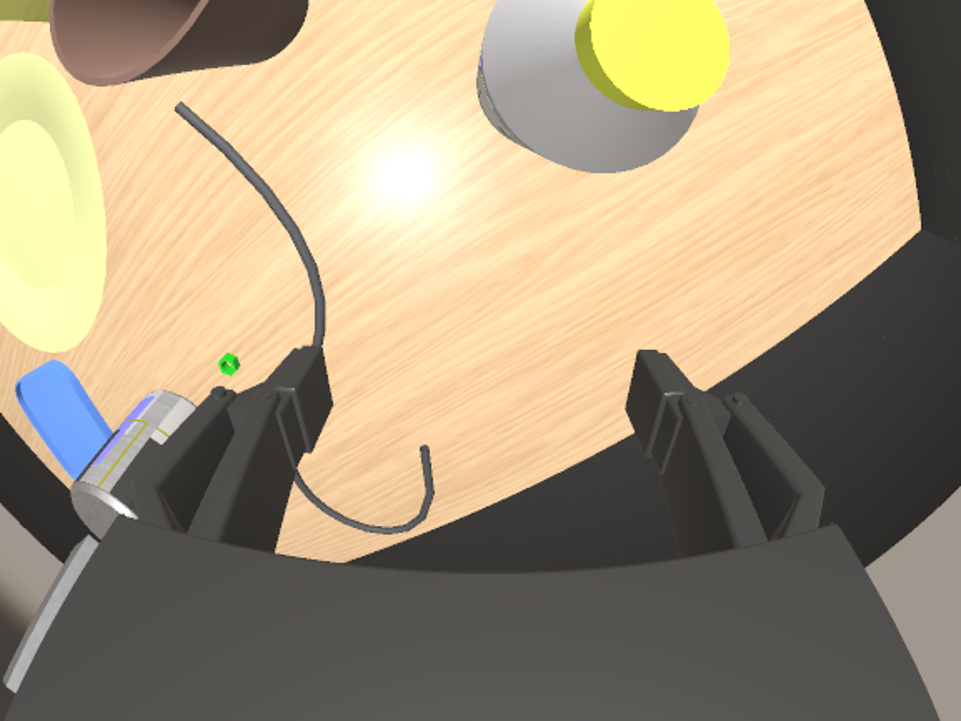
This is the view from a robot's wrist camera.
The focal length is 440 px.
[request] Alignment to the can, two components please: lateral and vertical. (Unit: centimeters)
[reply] Left by 22.2 centimetres, down by 8.8 centimetres.
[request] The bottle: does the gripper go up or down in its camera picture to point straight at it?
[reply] Up.
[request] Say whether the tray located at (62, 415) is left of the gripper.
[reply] Yep.
